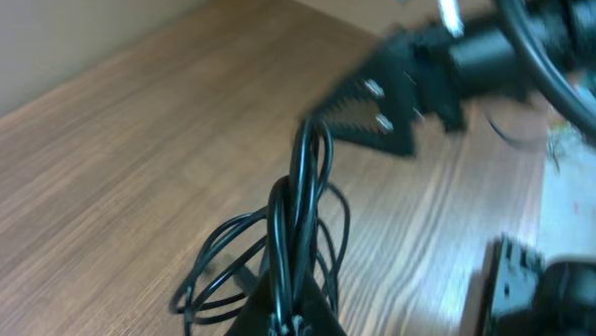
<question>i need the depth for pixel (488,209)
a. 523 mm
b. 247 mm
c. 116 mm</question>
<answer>a.</answer>
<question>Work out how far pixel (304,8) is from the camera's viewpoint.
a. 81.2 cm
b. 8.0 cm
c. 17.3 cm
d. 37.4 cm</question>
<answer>a.</answer>
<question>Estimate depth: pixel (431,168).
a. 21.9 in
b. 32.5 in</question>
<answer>a.</answer>
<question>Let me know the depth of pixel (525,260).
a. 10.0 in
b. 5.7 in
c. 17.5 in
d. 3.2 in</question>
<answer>c.</answer>
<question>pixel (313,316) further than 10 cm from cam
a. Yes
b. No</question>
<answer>b.</answer>
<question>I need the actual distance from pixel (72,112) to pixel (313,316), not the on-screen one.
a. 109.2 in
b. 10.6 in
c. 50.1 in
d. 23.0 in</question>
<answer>d.</answer>
